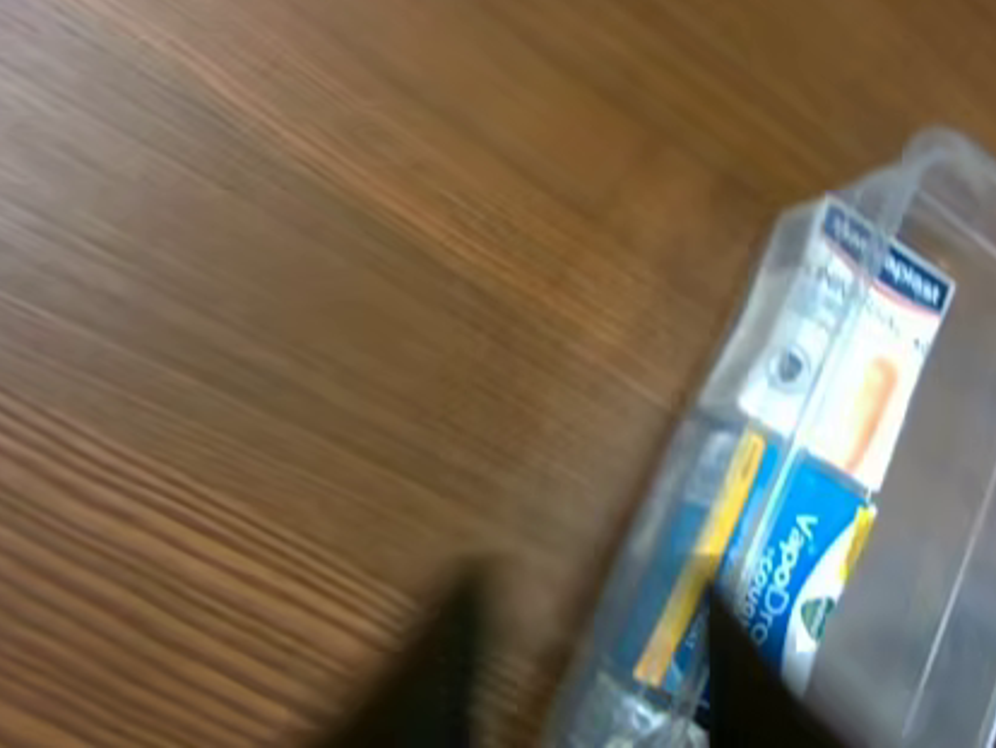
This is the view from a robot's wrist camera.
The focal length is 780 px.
Question: how much to nudge the hand left or right for the container at (913, 674)
[inches] Format: JSON Positive means right.
Answer: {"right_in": 6.4}

Question: In the camera on the hand, the container at (913, 674) is how much up or down from the gripper center line? [inches] Format: JSON Count up as positive.
Answer: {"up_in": -10.6}

Question: would 20 in of forward travel leave the gripper short of the container at (913, 674)
Format: JSON
Answer: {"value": false}

